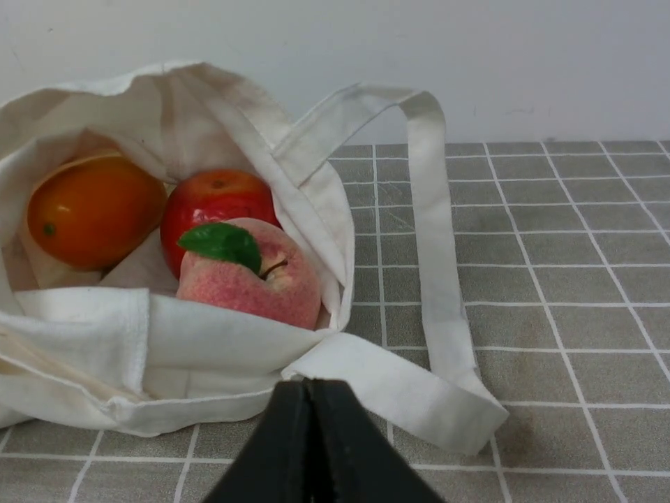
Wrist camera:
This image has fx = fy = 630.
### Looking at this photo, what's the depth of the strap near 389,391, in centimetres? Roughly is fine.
24 cm.

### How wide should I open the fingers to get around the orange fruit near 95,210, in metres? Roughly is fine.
0.07 m.

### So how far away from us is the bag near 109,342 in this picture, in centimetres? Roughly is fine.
25 cm.

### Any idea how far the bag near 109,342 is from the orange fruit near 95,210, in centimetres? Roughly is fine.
10 cm.

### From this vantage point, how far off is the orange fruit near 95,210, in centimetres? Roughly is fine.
33 cm.

